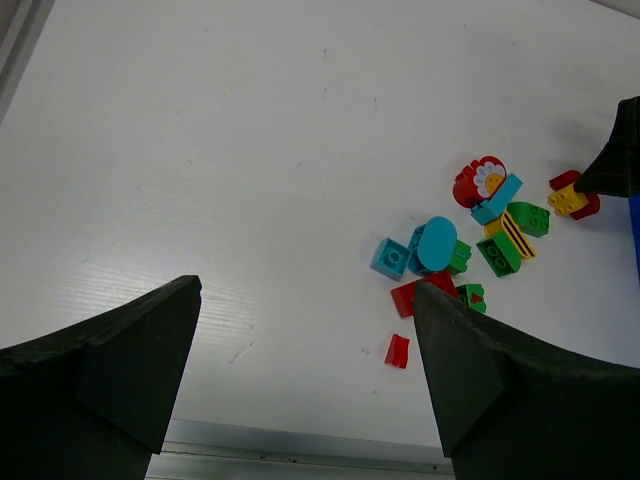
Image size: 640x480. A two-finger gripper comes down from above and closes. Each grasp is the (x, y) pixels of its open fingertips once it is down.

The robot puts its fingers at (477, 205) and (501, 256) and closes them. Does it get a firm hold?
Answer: No

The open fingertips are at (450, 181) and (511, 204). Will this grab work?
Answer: Yes

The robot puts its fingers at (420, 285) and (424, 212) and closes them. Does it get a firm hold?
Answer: Yes

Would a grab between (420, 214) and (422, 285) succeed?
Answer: Yes

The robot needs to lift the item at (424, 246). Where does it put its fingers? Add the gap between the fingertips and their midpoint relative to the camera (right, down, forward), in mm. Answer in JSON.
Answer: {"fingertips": [[416, 284], [419, 213]], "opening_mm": 82, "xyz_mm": [108, 5, 435]}

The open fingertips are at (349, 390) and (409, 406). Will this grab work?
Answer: No

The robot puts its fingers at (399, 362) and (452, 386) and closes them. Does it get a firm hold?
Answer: No

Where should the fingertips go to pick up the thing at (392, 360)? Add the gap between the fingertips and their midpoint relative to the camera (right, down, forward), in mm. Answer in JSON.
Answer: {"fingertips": [[379, 345], [415, 357]], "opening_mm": 41, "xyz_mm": [80, 111, 404]}

